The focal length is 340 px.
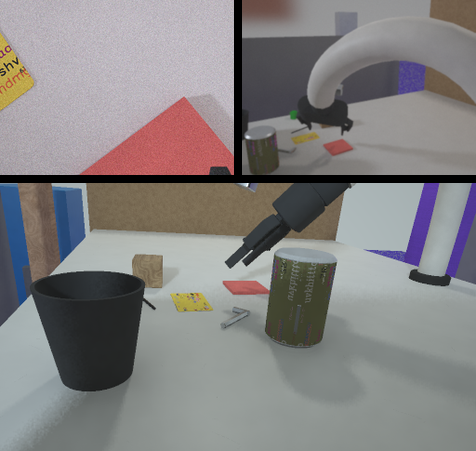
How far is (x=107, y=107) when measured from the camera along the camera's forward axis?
6.95 inches

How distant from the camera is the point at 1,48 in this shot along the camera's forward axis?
7.45 inches

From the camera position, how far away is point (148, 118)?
17.3 cm

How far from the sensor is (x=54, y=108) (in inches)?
7.06

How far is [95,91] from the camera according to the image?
17.9cm

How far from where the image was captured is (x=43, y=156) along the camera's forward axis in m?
0.174

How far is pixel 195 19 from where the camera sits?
7.15 inches
